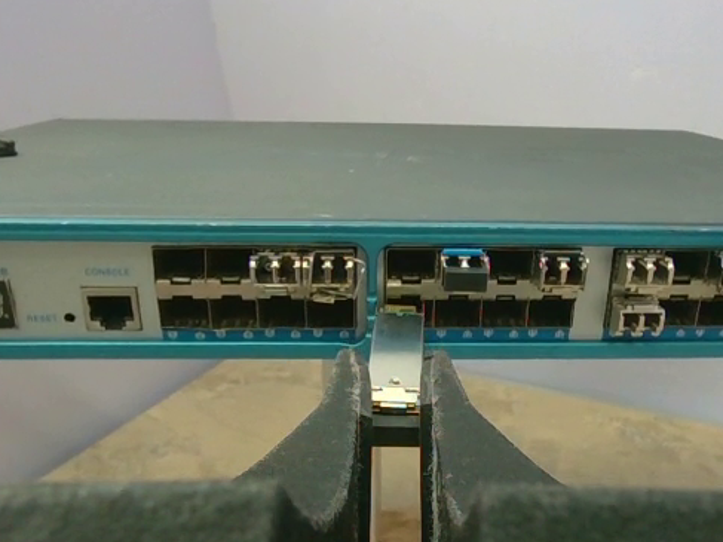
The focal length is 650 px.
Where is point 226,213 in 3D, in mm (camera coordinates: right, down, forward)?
(-38, -16, 188)

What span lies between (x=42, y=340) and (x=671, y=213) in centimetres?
19.1

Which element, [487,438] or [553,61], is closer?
[487,438]

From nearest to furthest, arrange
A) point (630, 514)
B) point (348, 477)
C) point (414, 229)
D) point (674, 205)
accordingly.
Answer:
point (630, 514) < point (348, 477) < point (414, 229) < point (674, 205)

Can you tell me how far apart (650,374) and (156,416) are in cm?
52.0

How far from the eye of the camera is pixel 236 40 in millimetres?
785

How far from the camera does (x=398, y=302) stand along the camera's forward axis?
0.613 ft

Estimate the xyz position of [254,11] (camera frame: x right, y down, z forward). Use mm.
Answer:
(-120, -295, 755)

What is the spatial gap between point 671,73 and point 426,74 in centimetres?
23.5

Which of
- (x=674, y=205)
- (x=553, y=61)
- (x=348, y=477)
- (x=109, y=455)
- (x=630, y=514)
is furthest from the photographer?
(x=109, y=455)

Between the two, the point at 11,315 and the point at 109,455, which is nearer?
the point at 11,315

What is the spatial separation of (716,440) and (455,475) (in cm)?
55.6

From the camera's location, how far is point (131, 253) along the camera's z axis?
7.20 inches

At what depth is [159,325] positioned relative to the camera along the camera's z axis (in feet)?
0.623

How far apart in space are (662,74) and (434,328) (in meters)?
0.450

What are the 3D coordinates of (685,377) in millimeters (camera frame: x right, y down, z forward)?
(312, 103, 596)

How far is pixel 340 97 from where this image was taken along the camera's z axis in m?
0.725

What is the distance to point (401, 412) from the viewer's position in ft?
0.380

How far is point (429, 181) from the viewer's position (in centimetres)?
23.9

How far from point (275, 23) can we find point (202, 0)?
9.6 cm

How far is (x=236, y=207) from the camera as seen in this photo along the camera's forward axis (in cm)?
19.7

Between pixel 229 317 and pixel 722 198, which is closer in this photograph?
pixel 229 317

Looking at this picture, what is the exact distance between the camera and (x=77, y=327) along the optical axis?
190 mm
